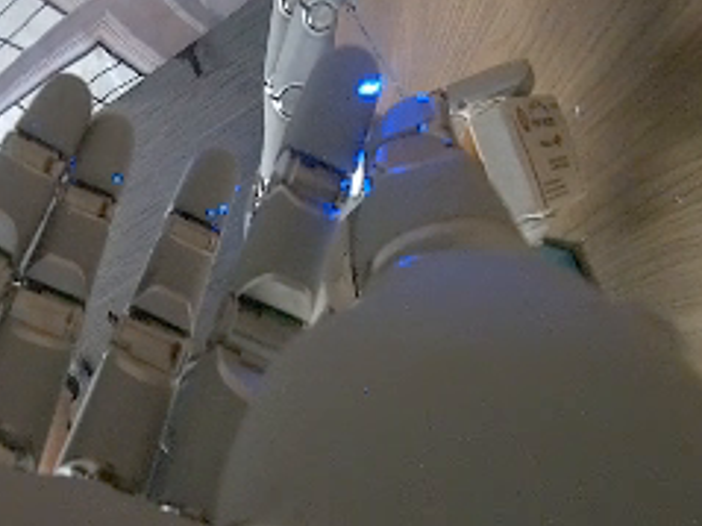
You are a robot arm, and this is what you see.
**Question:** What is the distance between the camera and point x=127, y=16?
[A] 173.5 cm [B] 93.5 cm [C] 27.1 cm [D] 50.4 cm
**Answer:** [B] 93.5 cm

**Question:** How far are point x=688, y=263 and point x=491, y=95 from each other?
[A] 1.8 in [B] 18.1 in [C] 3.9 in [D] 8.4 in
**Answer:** [D] 8.4 in

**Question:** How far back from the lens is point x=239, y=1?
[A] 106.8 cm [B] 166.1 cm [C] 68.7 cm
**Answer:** [A] 106.8 cm

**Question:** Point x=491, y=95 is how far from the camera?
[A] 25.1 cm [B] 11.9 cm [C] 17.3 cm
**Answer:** [A] 25.1 cm

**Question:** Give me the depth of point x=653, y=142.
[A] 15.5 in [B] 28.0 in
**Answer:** [A] 15.5 in

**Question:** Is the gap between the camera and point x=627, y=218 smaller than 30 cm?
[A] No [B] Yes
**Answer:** [A] No

